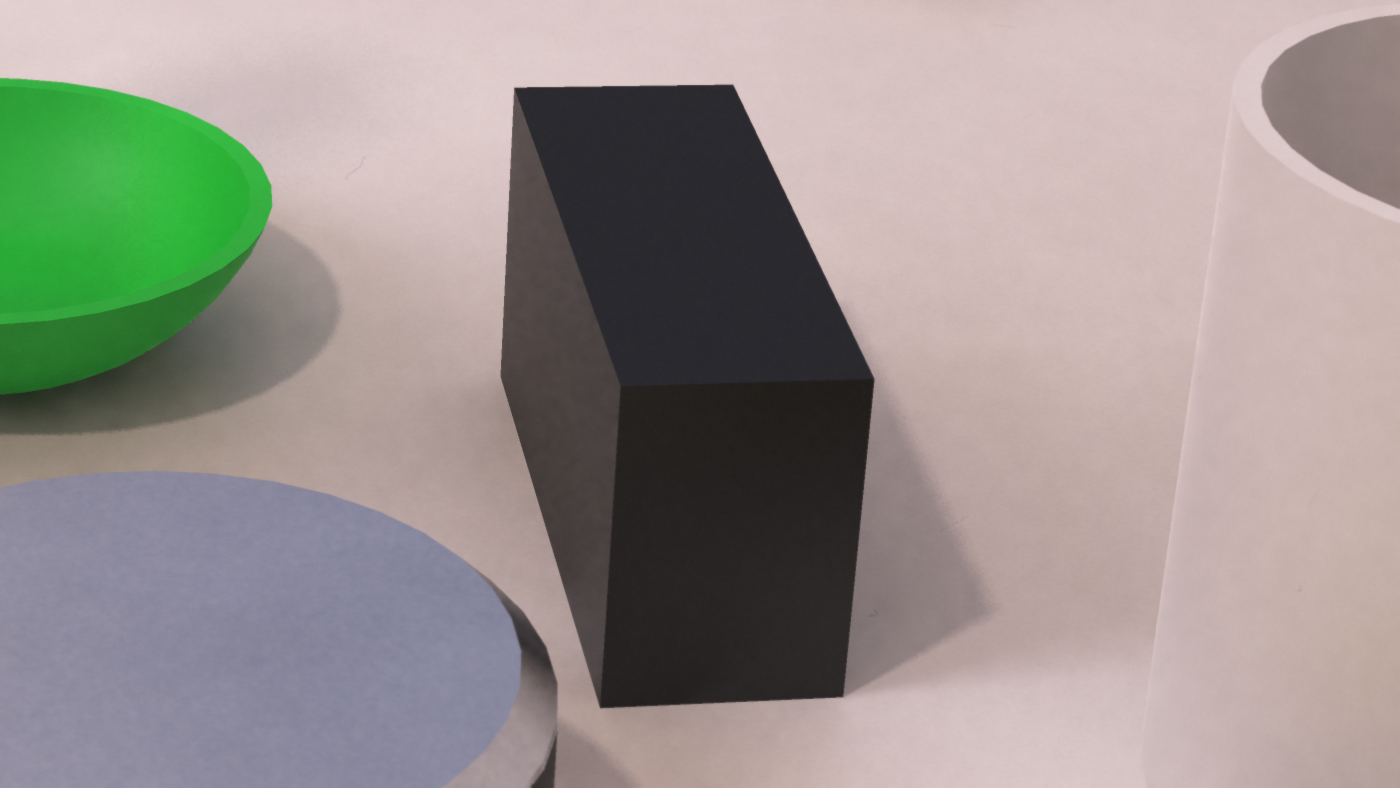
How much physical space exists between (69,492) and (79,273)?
0.12 meters

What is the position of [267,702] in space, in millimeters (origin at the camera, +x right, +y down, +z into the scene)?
(-44, 31, 390)

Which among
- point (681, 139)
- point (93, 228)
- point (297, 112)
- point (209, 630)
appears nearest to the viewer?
point (209, 630)

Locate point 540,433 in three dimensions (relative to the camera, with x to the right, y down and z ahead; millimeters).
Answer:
(-21, 5, 498)

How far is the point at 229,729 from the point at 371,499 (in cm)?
11.6

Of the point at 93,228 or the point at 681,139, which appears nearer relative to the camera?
the point at 681,139

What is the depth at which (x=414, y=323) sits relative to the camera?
545 millimetres

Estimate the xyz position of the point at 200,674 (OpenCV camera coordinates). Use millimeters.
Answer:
(-51, 29, 394)

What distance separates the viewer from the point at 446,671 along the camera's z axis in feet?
1.31

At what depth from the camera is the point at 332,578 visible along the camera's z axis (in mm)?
413

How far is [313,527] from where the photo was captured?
1.386 ft

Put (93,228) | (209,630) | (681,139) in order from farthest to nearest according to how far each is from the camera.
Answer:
(93,228), (681,139), (209,630)

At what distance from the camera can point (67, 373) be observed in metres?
0.51

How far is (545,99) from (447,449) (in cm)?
4.8

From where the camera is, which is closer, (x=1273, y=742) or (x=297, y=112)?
(x=1273, y=742)

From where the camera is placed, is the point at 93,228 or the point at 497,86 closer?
the point at 93,228

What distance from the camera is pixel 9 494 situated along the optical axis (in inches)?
16.71

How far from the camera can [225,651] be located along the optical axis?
0.40 metres

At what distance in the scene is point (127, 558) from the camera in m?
0.41

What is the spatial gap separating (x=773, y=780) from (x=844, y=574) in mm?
27

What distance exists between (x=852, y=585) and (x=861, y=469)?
0.052 feet

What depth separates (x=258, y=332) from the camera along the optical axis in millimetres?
539

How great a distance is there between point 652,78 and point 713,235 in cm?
15.6
